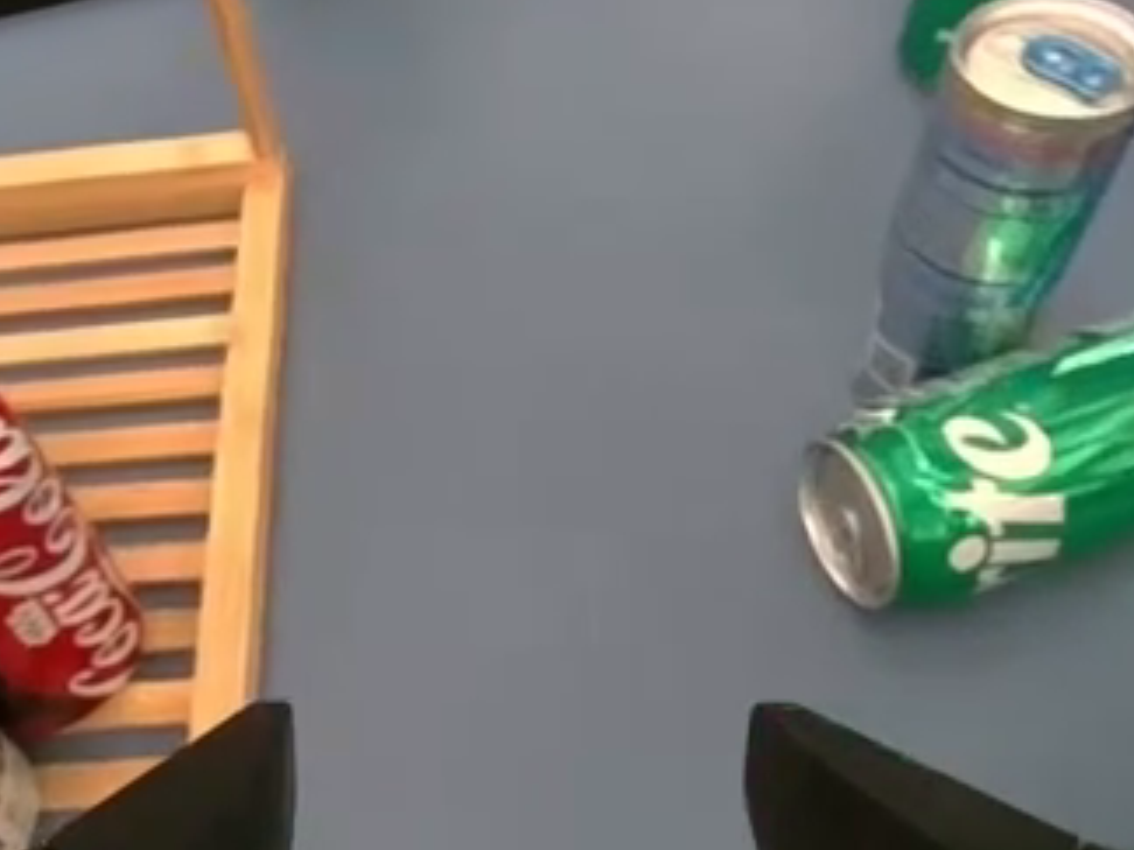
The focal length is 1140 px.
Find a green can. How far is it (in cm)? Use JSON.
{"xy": [1048, 452], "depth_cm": 32.0}
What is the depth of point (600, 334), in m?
0.447
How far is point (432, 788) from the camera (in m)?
0.356
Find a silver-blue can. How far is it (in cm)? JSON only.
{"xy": [1048, 85], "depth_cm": 29.4}
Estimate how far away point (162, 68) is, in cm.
57.3
